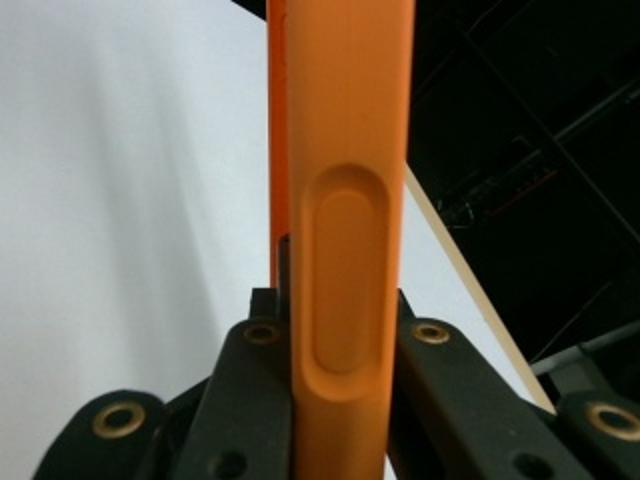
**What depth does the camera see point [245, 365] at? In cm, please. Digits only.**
7

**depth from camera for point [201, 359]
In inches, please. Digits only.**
8

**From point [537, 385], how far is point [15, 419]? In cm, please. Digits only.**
48

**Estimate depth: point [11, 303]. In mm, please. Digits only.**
151

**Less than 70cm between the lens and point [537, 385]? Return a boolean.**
true

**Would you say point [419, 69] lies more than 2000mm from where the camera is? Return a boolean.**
false

